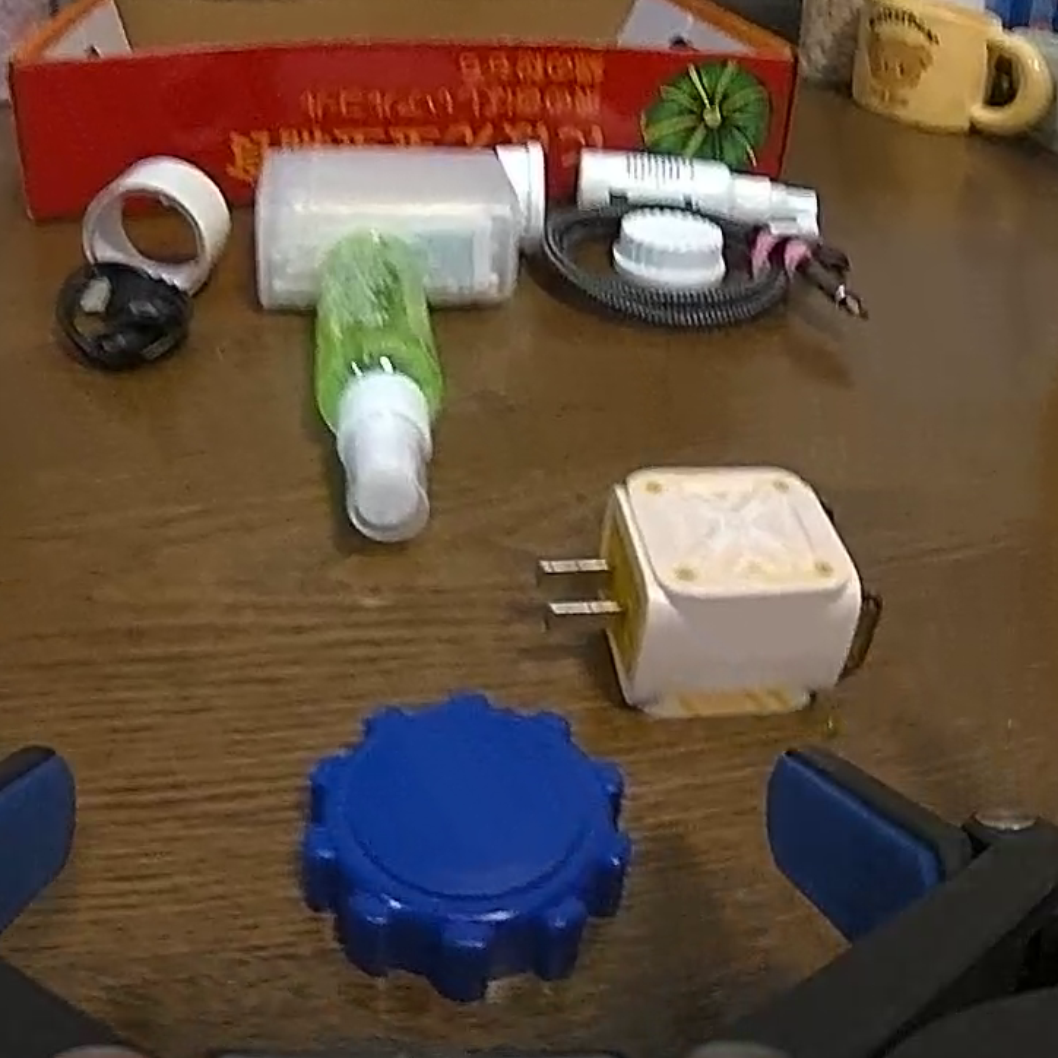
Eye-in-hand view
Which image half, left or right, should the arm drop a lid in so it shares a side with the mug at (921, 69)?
Right
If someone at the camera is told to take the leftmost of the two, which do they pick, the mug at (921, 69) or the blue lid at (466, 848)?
The blue lid
